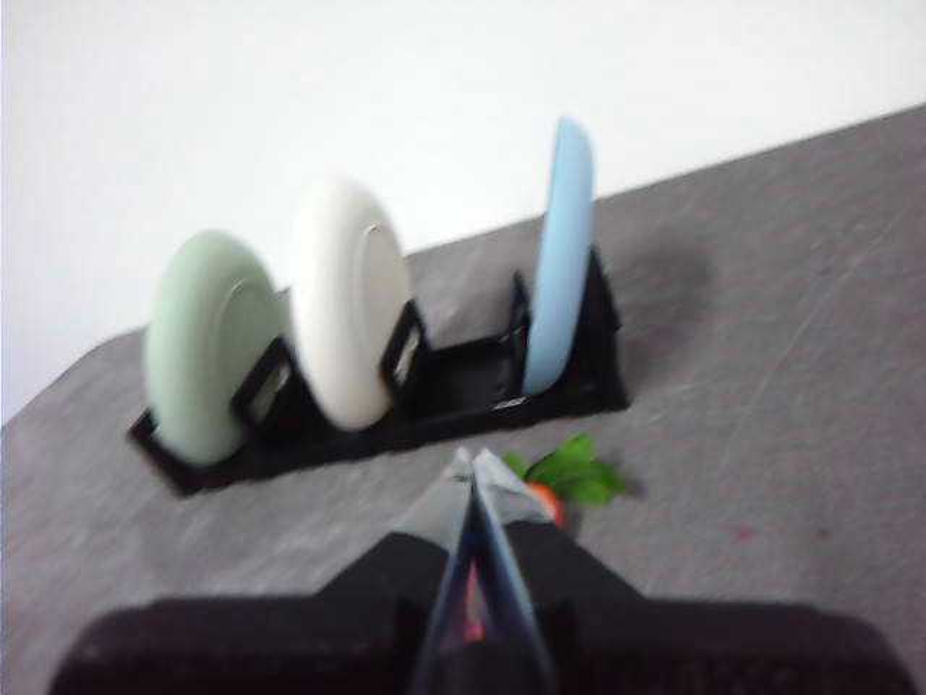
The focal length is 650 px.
1. How far are the tips of the gripper jaws from the blue plate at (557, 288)? Use cm.
The gap from the gripper tips to the blue plate is around 26.6 centimetres.
